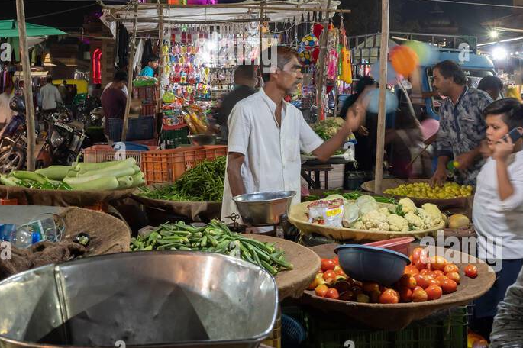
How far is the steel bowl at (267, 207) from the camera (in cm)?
346.9
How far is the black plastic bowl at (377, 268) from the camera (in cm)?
306.8
